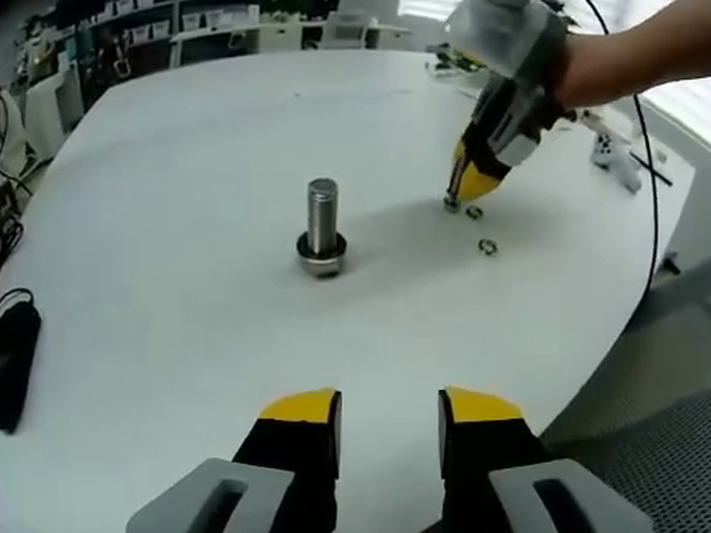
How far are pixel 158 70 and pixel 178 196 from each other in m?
4.81

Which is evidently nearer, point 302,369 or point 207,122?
point 302,369

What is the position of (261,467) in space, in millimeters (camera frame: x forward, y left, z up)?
(65, 24, -49)

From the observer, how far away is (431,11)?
9.002 ft

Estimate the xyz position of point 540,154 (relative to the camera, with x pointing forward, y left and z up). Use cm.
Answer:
(45.0, -31.0, 18.9)

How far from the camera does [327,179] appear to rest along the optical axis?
0.643 feet

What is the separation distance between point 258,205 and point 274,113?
0.822ft

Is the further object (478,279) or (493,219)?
(493,219)

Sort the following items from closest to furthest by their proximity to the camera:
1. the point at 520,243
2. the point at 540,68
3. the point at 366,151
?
the point at 540,68 < the point at 520,243 < the point at 366,151

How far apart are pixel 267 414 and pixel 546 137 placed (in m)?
0.67

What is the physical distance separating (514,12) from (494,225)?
20.2 cm

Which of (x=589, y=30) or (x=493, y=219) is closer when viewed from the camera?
(x=493, y=219)

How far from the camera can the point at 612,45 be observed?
127mm

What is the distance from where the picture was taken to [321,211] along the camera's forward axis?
197 mm

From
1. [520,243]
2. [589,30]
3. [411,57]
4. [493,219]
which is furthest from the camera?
[589,30]

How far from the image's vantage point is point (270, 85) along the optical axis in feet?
1.91

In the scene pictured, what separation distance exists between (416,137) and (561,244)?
9.78 inches

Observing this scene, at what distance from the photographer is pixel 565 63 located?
0.15 m

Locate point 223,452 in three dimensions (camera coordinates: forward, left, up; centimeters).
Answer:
(14.0, 7.3, -10.0)

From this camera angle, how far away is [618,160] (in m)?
0.43

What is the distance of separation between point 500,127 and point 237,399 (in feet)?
0.86

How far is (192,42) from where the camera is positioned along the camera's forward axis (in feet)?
10.30

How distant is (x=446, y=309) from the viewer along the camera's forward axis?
0.22m
